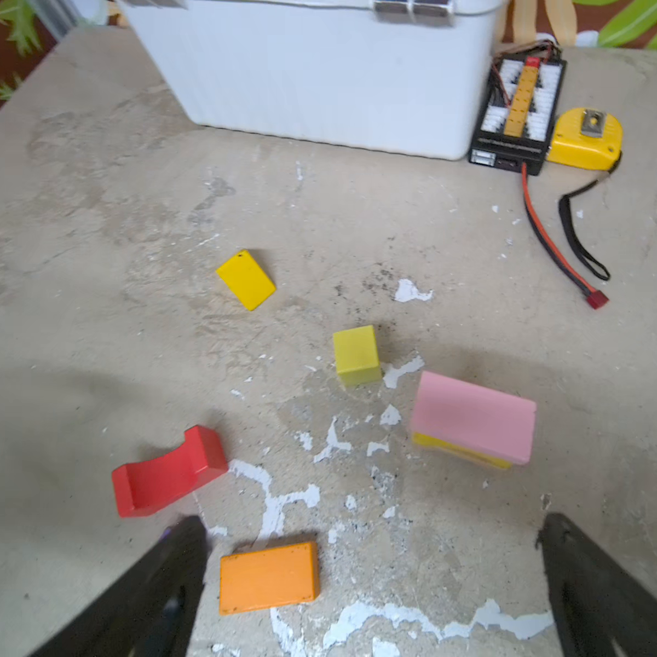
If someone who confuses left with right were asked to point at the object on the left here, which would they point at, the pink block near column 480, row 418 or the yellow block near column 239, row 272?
The pink block
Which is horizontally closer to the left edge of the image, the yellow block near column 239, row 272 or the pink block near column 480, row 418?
The yellow block
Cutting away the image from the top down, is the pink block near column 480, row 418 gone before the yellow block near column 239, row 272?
No
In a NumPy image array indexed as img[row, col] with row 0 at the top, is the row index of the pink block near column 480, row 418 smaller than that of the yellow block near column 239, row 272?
No
